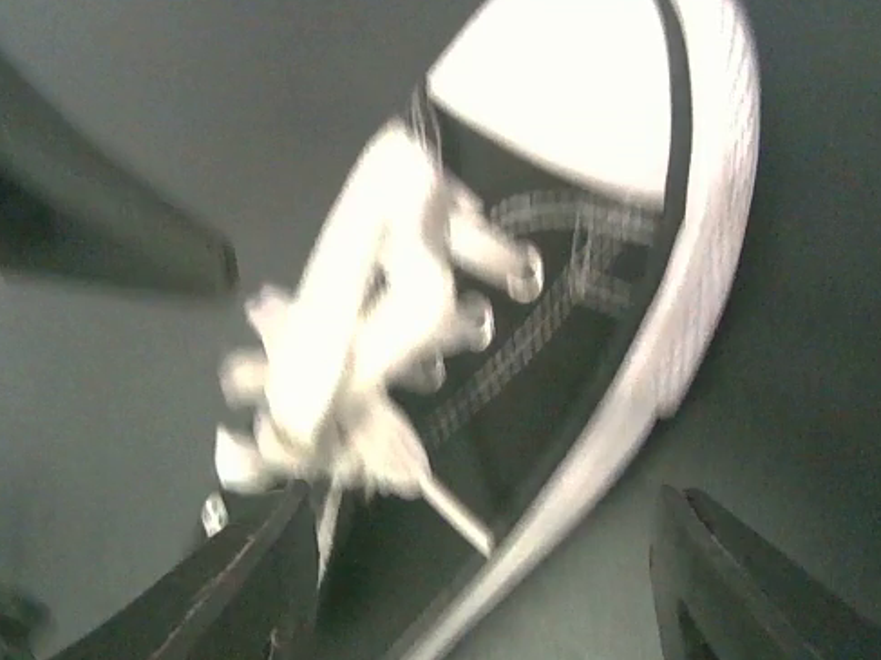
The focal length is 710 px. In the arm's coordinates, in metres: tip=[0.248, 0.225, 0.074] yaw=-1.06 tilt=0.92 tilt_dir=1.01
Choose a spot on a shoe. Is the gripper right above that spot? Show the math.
Shoe: at (505, 302)
Spot straight below the gripper: (657, 520)
Offset right in the picture ≈ -0.018 m
Offset up in the picture ≈ 0.043 m
Picture right, in the arm's axes = (cos(yaw), sin(yaw)) = (cos(-1.06), sin(-1.06)) = (0.489, -0.872)
Picture up, in the arm's axes = (-sin(yaw), cos(yaw)) = (0.872, 0.489)
Move = offset right × picture right + offset up × picture up = -0.018 × (0.489, -0.872) + 0.043 × (0.872, 0.489) = (0.029, 0.037) m
Goal = tip + move = (0.248, 0.225) + (0.029, 0.037) = (0.277, 0.262) m
Length of the move = √(0.029² + 0.037²) = 0.047 m
Lined up (within 0.02 m)? 0.047 ≥ 0.02, so no
